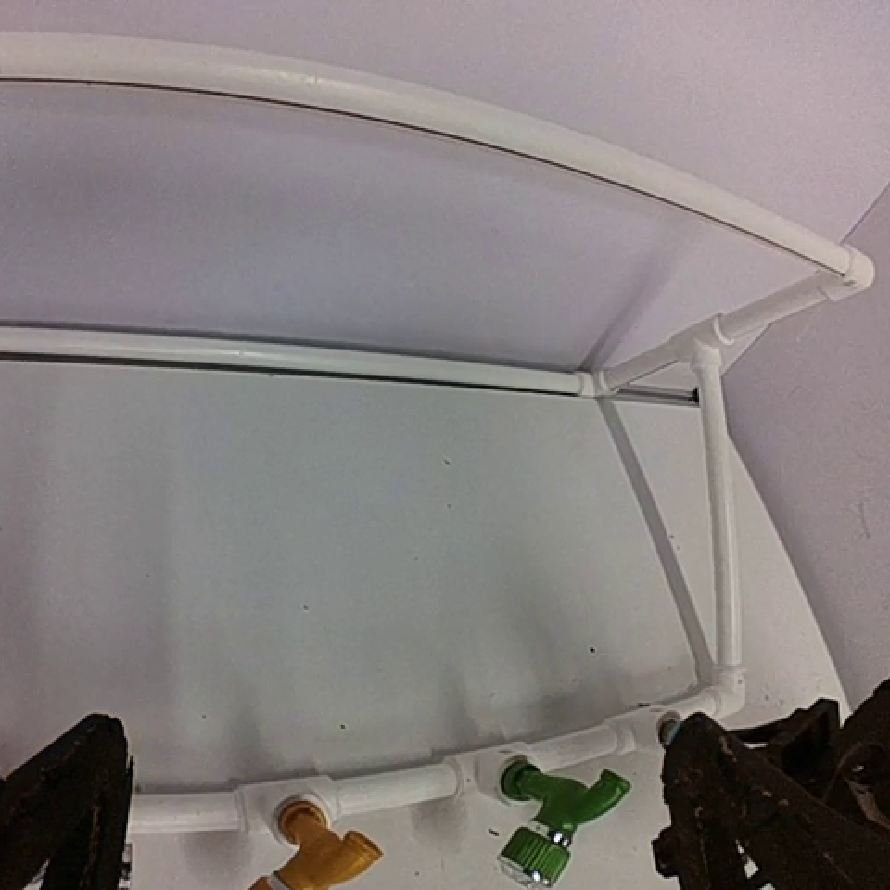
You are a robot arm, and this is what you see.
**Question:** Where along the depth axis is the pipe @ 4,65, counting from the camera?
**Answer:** Around 0.195 m.

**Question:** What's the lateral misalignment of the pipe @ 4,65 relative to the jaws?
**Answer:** Left: 0.165 m.

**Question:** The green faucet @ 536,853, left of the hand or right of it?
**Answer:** Right.

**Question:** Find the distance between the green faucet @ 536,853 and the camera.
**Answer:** Around 0.297 m.

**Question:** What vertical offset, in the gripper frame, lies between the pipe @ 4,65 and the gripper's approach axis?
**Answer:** Up: 0.141 m.

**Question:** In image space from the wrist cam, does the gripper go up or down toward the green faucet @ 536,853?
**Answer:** Down.

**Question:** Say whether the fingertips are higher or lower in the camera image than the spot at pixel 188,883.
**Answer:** Higher.

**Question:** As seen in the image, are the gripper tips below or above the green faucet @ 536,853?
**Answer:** Above.

